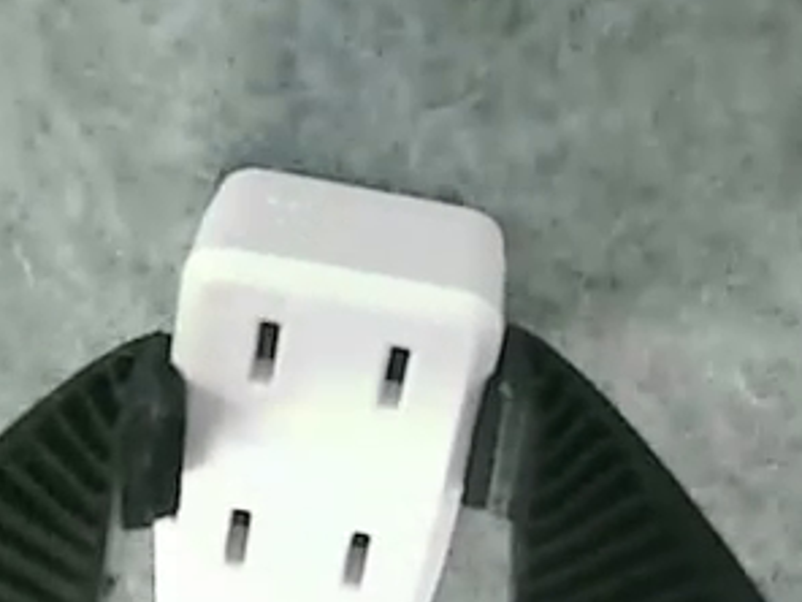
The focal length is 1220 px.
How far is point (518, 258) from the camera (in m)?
0.122
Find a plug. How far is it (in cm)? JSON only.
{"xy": [340, 318], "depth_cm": 10.9}
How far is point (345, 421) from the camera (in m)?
0.114
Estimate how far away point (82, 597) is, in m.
0.091
